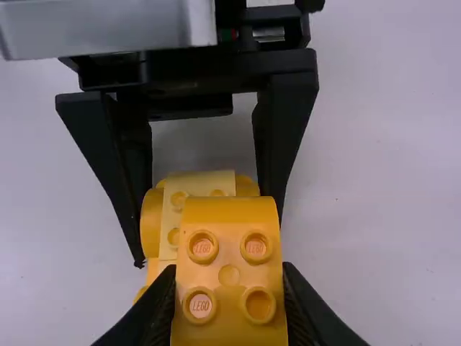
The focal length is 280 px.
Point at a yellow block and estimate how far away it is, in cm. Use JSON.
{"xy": [229, 286], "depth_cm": 8.0}
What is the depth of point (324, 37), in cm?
23.5
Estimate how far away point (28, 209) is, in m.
0.165
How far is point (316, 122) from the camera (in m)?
0.190
